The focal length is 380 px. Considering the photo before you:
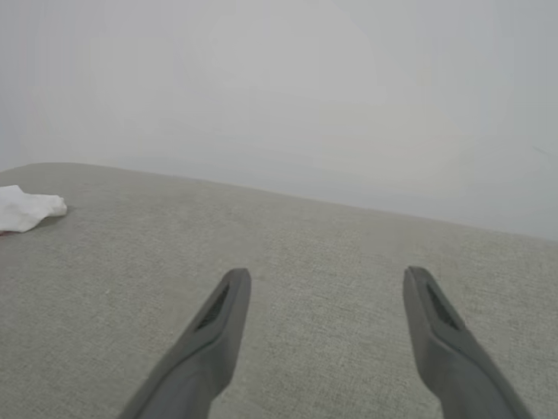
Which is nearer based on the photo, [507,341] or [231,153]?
[507,341]

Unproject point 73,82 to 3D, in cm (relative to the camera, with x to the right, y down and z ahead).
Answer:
(-34.8, -21.6, 67.8)

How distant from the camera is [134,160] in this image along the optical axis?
2.367 ft

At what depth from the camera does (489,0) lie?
13.92 inches

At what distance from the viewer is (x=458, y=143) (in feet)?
1.450

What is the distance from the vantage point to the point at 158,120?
2.101ft

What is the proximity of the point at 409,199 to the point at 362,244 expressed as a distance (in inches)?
9.24

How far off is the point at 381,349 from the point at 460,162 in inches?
12.61

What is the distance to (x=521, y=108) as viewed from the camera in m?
0.391

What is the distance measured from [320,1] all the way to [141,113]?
0.359 meters

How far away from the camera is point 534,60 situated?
0.362 metres

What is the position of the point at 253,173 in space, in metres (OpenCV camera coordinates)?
(-0.040, -0.057, 0.613)

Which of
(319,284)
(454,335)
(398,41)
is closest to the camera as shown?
(454,335)

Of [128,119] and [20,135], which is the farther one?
[20,135]

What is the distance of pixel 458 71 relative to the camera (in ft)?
1.313

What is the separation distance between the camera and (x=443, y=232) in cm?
31.8

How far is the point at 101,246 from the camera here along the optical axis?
1.146 feet

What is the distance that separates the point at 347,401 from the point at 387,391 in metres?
0.022

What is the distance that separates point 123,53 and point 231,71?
18.5cm

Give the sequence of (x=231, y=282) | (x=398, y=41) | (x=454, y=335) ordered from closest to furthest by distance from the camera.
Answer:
(x=454, y=335) < (x=231, y=282) < (x=398, y=41)

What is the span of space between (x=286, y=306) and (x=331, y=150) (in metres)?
0.314

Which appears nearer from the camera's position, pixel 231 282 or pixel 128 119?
pixel 231 282

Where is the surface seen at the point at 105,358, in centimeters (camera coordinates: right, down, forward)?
(-10.7, 9.2, 24.3)
